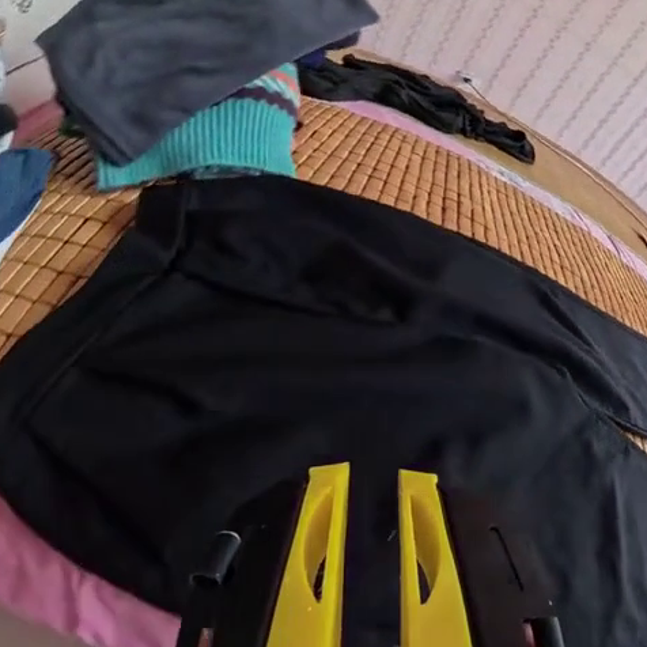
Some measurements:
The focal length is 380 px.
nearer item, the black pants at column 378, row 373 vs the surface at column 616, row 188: The black pants at column 378, row 373.
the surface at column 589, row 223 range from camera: 96.2 centimetres.
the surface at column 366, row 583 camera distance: 20.5 centimetres.
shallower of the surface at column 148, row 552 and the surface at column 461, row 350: The surface at column 148, row 552.
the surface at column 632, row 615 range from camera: 22.2 centimetres.
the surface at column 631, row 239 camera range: 110.5 centimetres.
